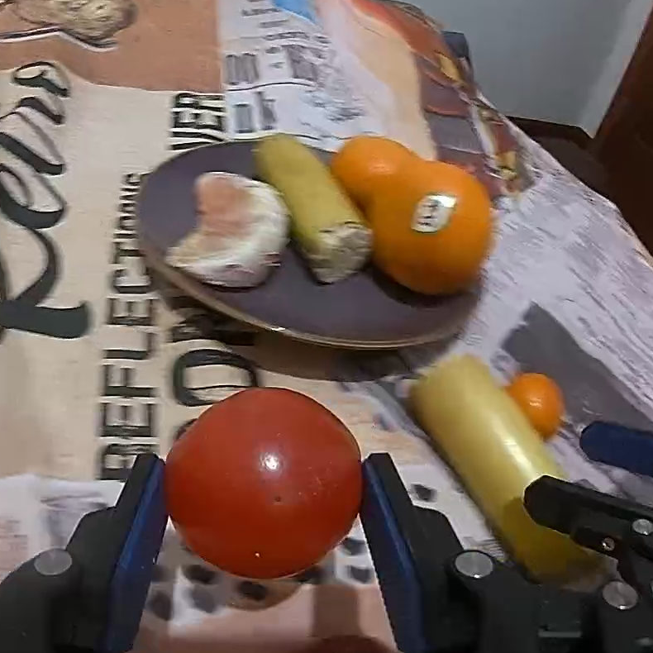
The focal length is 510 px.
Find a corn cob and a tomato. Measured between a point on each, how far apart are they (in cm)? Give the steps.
Corn cob: at (314, 210), depth ~ 24.9 cm
Tomato: at (263, 481), depth ~ 10.3 cm
Difference in the image plane ~ 9.7 cm
Depth difference = 24.9 - 10.3 = 14.6 cm
Straight-line distance = sqrt(difference in the image plane**2 + depth difference**2) = sqrt(9.7**2 + 14.6**2) = 17.5 cm
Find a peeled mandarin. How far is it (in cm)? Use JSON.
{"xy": [231, 230], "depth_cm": 23.6}
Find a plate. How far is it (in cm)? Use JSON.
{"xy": [348, 308], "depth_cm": 24.3}
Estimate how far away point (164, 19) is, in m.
0.443
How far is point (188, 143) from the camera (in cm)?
33.7
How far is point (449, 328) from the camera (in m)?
0.224
